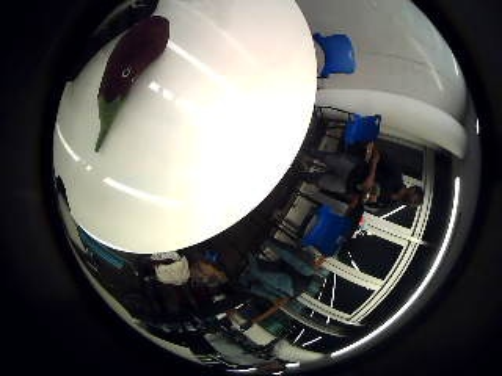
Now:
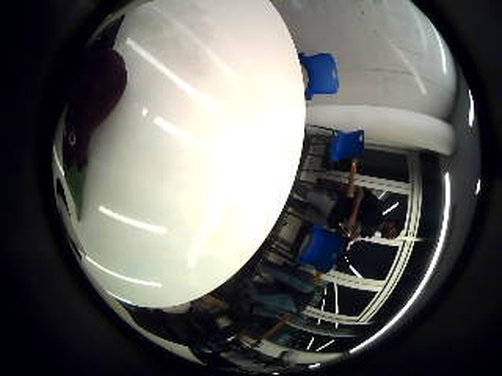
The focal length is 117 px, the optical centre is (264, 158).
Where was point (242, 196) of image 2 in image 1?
[250, 133]
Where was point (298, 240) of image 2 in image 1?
[305, 222]
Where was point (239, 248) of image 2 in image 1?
[242, 191]
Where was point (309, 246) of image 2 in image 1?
[316, 226]
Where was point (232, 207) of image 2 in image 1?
[240, 141]
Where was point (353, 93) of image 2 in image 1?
[370, 77]
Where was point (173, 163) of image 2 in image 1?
[195, 87]
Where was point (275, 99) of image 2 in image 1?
[284, 59]
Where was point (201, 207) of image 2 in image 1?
[212, 130]
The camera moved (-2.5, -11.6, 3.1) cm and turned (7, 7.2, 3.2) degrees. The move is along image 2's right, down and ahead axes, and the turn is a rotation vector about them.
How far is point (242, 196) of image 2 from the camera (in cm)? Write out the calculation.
In image 1: (250, 133)
Lens distortion: small
With the camera's turn undone = (250, 133) rotated by (-7, -7.2, -3.2) degrees = (234, 148)
Parallax in y = 148 - 196 = -48 px
Pixels from centre = 148 - 158 = -10 px
Depth = (focal length * move down - pixels from centre * move ahead) / parallax = (117 * (-11.6) - (-10) * 3.1) / (-48) = (-1357.2 - (-31)) / (-48) = -1326.2 / (-48) = 27.6 cm
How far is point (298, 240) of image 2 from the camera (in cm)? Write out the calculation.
In image 1: (305, 222)
Lens distortion: too large to triangulate
Depth: about 201.3 cm
